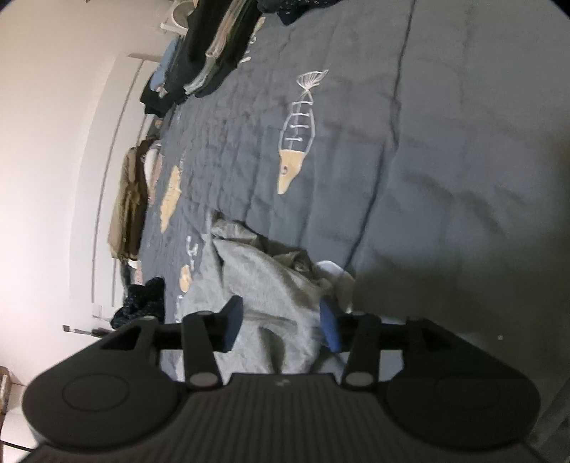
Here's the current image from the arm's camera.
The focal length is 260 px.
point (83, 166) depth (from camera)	128.2 centimetres.
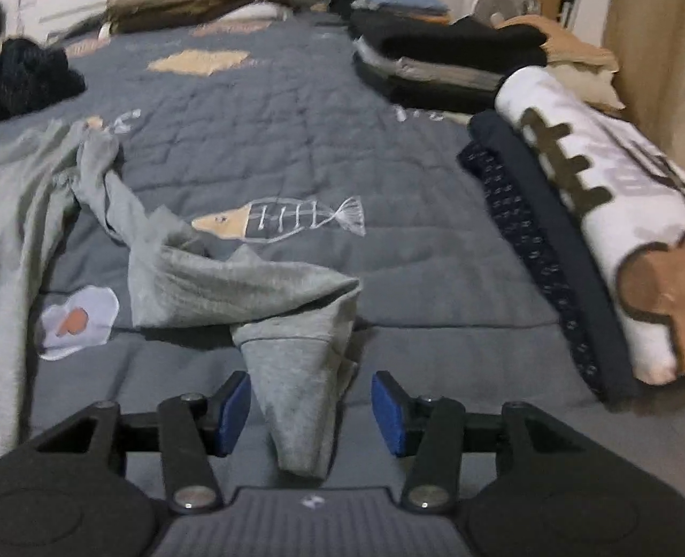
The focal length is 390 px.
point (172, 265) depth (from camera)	18.8 centimetres.
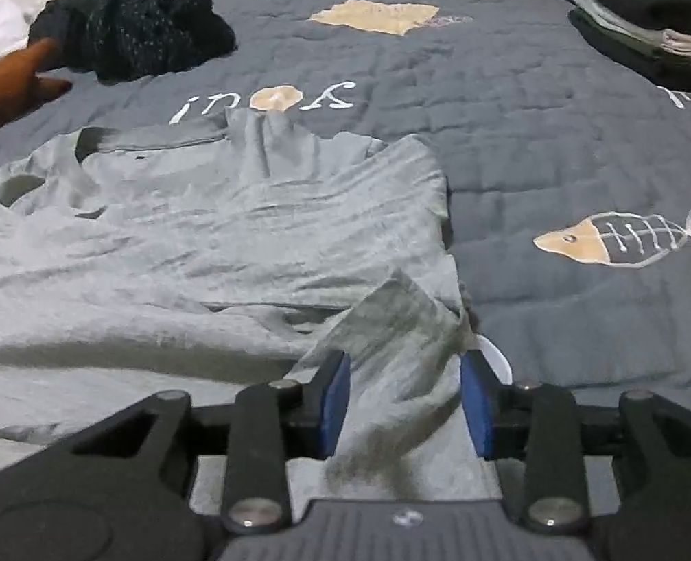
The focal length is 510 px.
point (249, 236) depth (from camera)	30.9 centimetres.
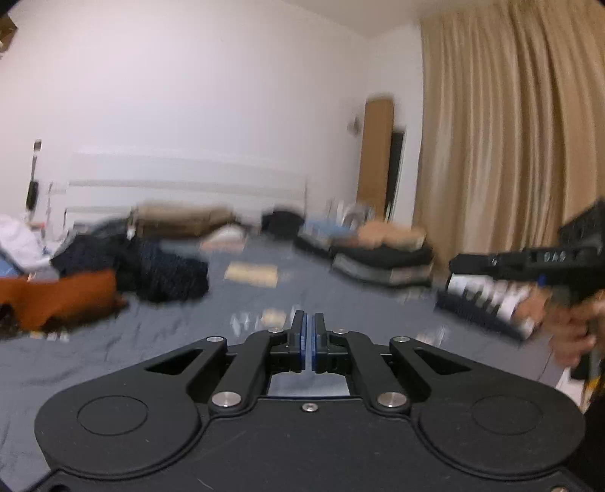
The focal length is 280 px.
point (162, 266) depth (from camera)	63.9 centimetres.
